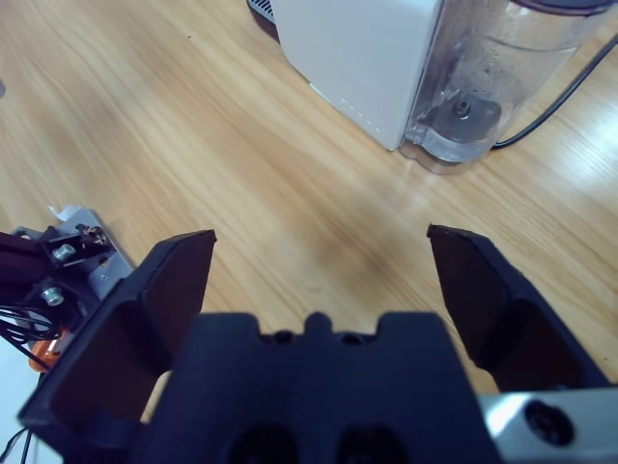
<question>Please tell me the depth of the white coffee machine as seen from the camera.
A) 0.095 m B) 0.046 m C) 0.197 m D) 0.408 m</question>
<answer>C) 0.197 m</answer>
